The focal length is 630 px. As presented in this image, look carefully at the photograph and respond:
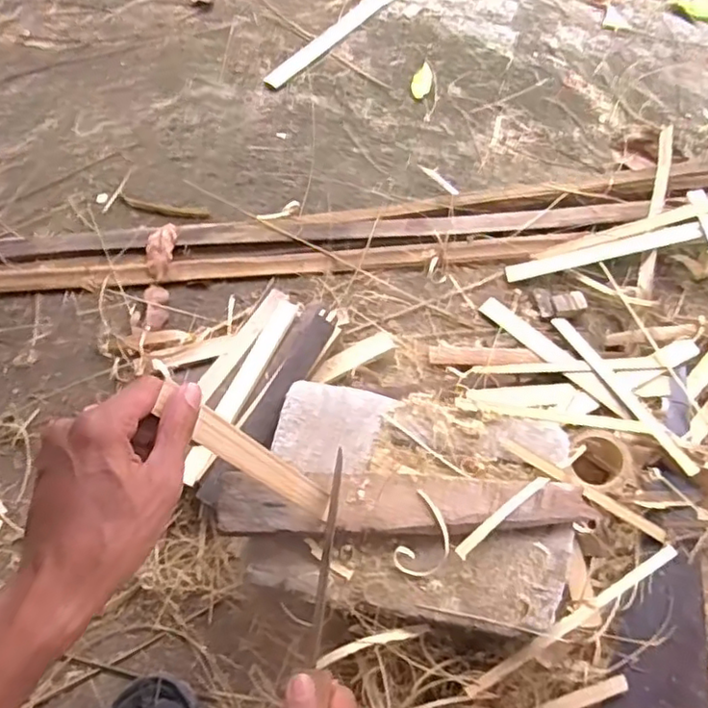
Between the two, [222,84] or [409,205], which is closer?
[409,205]

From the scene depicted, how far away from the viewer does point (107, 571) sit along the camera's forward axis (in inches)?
12.22

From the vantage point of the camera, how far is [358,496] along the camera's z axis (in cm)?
55.2

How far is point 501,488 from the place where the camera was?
0.570 metres

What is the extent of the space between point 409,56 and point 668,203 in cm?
43.3

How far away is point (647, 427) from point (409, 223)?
36.7cm

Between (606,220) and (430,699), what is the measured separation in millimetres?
583

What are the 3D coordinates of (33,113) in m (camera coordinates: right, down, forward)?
(-0.463, -0.348, 0.910)

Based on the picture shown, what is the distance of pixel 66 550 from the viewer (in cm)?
30.7

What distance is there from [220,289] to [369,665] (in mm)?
463

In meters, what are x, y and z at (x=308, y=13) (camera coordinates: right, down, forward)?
(-0.071, -0.529, 0.981)

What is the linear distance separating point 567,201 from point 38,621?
29.51 inches

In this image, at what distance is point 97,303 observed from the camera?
0.765 meters

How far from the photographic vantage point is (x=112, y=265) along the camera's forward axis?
769 mm

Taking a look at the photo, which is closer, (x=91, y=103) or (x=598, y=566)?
(x=598, y=566)

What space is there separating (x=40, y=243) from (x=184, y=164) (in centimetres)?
21.2

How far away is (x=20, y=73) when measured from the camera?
930 millimetres

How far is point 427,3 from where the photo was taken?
100.3 cm

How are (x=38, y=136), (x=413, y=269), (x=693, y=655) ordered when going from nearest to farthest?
(x=693, y=655) < (x=413, y=269) < (x=38, y=136)

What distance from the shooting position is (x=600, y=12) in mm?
993

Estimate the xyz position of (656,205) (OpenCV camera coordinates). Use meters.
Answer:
(0.373, -0.183, 0.778)

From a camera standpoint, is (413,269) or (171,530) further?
(413,269)

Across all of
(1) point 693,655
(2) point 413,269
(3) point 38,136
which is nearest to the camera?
(1) point 693,655
